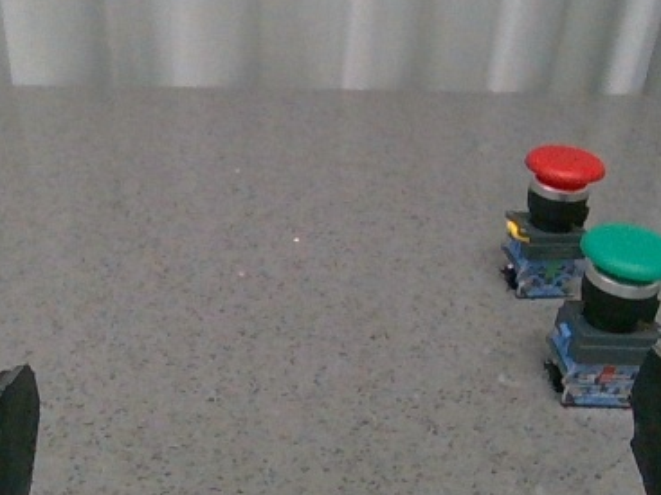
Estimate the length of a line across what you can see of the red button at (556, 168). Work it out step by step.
Actual size ≈ 3.6 cm
Opposite edges: (530, 168), (604, 168)
Apparent size = 604 − 530 = 74 px
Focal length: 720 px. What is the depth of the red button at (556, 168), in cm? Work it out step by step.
Distance from the camera = focal length × actual size / apparent size = 720 × 3.6 / 74 = 35.0 cm
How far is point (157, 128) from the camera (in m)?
0.603
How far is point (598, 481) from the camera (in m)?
0.275
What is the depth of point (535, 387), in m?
0.321
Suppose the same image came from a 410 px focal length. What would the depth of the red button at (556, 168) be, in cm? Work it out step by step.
Distance from the camera = focal length × actual size / apparent size = 410 × 3.6 / 74 = 19.9 cm
